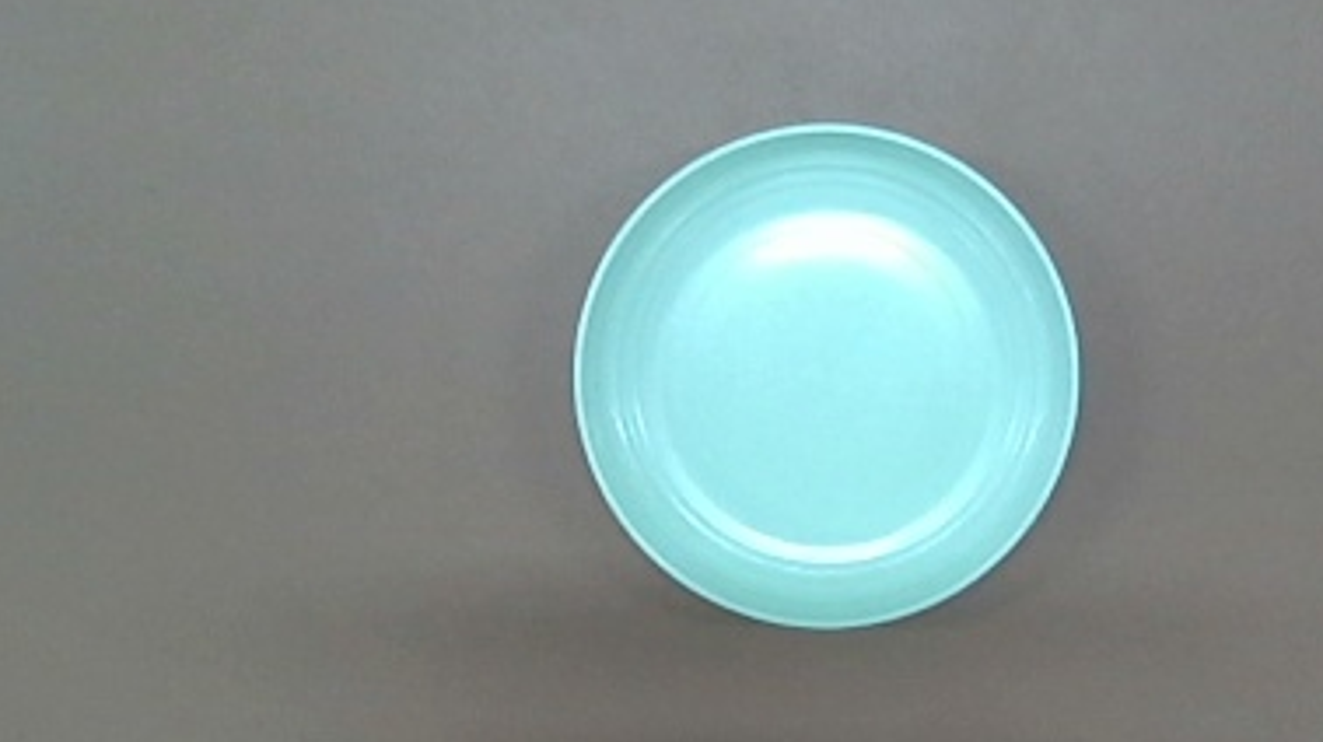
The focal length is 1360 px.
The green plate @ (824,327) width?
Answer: 0.197 m.
